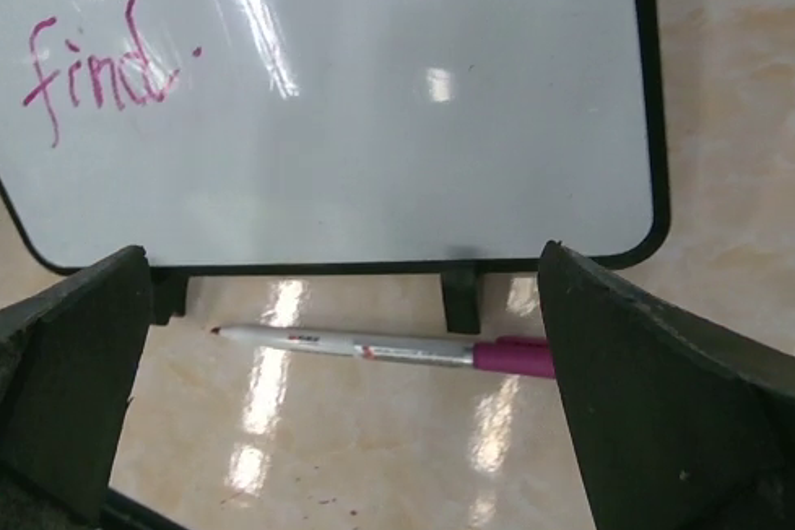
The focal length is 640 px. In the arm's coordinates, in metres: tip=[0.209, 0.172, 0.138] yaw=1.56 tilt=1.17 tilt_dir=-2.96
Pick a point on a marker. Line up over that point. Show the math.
Marker: at (517, 355)
Where the gripper would land: (452, 288)
Gap right in the image ≈ 0.017 m
Gap up in the image ≈ -0.024 m
Image right, in the arm's axes = (cos(yaw), sin(yaw)) = (cos(1.56), sin(1.56)) = (0.011, 1.000)
Image up, in the arm's axes = (-sin(yaw), cos(yaw)) = (-1.000, 0.011)
Move = gap right · image right + gap up · image up = 0.017 · (0.011, 1.000) + (-0.024) · (-1.000, 0.011) = (0.024, 0.017) m
New position = tip + move = (0.209, 0.172) + (0.024, 0.017) = (0.233, 0.189) m
Length of the move = √(0.024² + 0.017²) = 0.029 m
Lined up before the move (within 0.02 m)? 0.029 ≥ 0.02, so no
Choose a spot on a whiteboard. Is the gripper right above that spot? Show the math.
Whiteboard: at (246, 21)
Where the gripper would land: (452, 288)
Gap right in the image ≈ -0.057 m
Gap up in the image ≈ 0.091 m
Image right, in the arm's axes = (cos(yaw), sin(yaw)) = (cos(1.56), sin(1.56)) = (0.011, 1.000)
Image up, in the arm's axes = (-sin(yaw), cos(yaw)) = (-1.000, 0.011)
Move = gap right · image right + gap up · image up = -0.057 · (0.011, 1.000) + 0.091 · (-1.000, 0.011) = (-0.092, -0.056) m
New position = tip + move = (0.209, 0.172) + (-0.092, -0.056) = (0.117, 0.116) m
Length of the move = √((-0.092)² + (-0.056)²) = 0.108 m
Lined up (within 0.02 m)? 0.108 ≥ 0.02, so no
